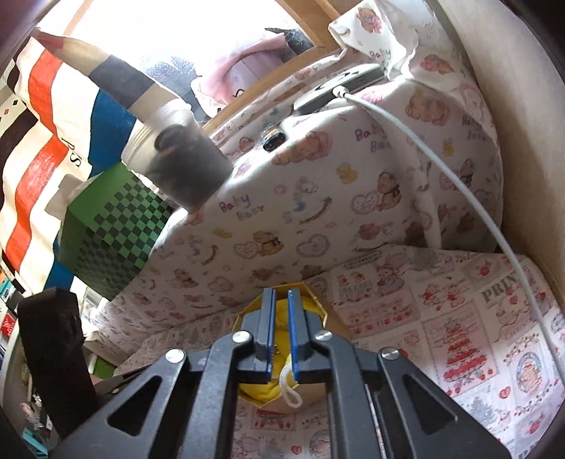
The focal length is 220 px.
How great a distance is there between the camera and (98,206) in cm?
20.1

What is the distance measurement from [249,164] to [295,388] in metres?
0.18

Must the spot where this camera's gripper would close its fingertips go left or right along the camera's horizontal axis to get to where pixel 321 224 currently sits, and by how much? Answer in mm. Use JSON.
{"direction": "right", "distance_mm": 38}

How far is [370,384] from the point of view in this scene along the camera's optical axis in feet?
0.20

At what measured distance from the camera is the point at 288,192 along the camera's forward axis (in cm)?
17.7

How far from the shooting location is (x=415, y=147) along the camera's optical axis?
0.14 m

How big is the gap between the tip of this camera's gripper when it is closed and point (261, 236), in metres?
0.10

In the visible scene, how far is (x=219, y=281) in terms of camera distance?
0.871 ft

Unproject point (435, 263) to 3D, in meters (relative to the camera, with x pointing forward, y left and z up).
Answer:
(0.171, -0.151, -0.024)

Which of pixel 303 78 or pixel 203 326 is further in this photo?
pixel 203 326

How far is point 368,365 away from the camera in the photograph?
0.06m

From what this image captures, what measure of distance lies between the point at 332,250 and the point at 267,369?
177 mm

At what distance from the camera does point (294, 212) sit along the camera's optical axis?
19.1cm

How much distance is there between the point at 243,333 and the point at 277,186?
124 mm

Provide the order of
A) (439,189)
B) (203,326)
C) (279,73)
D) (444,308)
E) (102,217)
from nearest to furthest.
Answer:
(444,308) < (439,189) < (102,217) < (279,73) < (203,326)

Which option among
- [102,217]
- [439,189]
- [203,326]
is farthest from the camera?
[203,326]

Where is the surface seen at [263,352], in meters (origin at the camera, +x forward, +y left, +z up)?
(0.072, 0.006, -0.042)

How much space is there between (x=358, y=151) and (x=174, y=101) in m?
0.18

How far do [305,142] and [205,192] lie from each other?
0.11 meters

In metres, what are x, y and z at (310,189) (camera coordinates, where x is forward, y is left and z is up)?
(0.175, -0.025, 0.041)

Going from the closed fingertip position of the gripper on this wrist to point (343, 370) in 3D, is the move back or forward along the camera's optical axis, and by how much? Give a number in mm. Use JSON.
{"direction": "back", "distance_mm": 71}

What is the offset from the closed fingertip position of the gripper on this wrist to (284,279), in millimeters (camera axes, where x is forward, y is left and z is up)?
(134, -3, -14)

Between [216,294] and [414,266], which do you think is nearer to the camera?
[414,266]

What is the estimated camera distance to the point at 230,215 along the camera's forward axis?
19.4cm

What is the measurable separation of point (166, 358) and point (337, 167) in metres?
0.17

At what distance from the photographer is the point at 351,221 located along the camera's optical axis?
0.20m
